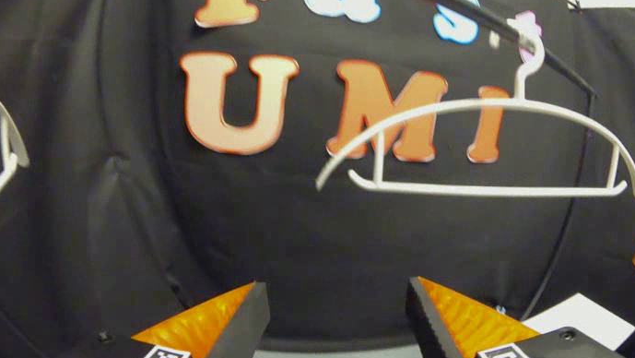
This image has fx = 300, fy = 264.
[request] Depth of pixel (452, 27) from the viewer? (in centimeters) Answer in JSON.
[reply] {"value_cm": 79.3}
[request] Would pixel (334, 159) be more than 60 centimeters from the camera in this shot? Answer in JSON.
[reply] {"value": true}
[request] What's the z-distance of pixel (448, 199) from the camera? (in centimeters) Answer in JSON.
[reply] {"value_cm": 97.4}
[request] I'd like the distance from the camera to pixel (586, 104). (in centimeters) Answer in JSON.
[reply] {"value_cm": 92.9}
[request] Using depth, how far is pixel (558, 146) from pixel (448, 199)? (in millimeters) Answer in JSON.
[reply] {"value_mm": 644}
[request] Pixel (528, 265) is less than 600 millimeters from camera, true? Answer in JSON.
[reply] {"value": false}
